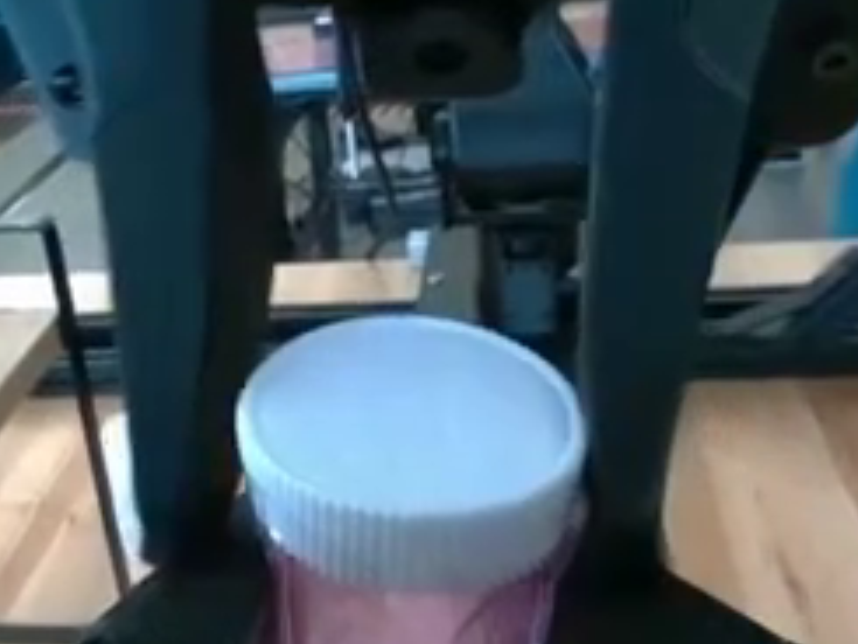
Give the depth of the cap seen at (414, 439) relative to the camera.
Roughly 87 millimetres.
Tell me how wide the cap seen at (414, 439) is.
Around 26 millimetres, I'd say.
